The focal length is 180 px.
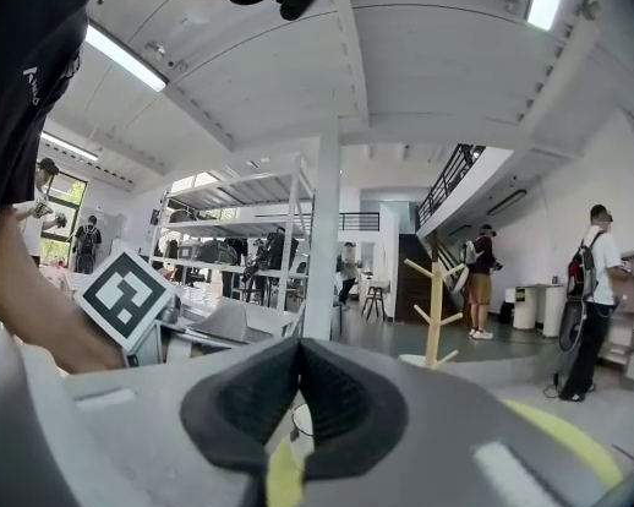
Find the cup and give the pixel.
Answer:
[298, 420]

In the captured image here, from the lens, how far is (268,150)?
2322 millimetres

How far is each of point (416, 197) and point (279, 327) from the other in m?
8.926

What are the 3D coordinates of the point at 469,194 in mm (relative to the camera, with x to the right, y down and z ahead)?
(3004, -1121, 3000)

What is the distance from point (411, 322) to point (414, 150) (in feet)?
22.967

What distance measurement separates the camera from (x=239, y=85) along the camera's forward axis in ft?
4.886

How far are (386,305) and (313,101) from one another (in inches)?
144.66

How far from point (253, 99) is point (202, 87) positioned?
25.03 inches

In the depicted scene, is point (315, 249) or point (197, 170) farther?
point (197, 170)

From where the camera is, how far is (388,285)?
3595 mm

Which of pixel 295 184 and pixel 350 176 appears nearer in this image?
pixel 295 184

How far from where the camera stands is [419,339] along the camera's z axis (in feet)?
7.376

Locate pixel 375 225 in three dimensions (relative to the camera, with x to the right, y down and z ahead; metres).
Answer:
(2.510, -1.171, 7.776)

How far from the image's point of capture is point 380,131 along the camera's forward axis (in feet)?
6.282

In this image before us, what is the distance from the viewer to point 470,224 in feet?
14.612

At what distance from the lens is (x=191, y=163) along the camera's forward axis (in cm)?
277.6

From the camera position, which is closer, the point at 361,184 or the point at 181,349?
the point at 181,349

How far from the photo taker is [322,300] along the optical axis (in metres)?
1.787
